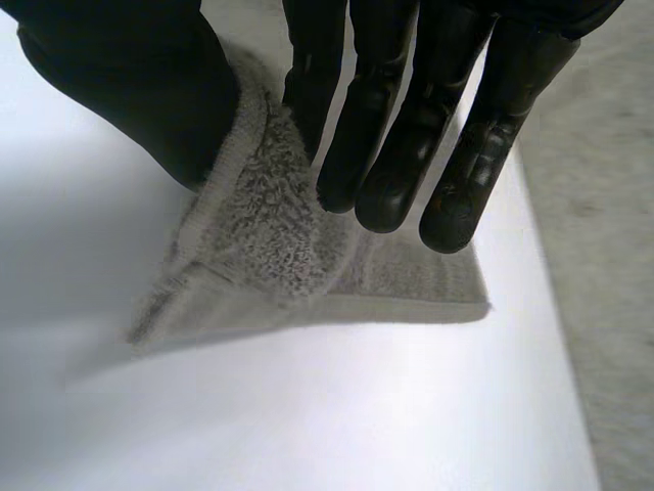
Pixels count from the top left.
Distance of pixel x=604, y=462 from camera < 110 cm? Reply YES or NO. YES.
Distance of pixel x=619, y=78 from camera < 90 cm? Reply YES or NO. YES.
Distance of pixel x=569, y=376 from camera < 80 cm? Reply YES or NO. YES.
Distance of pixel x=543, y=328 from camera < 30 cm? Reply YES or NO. NO.
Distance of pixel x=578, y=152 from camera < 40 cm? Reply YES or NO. NO.
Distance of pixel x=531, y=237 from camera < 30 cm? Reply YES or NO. NO.
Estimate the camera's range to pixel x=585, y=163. 59.1 cm.
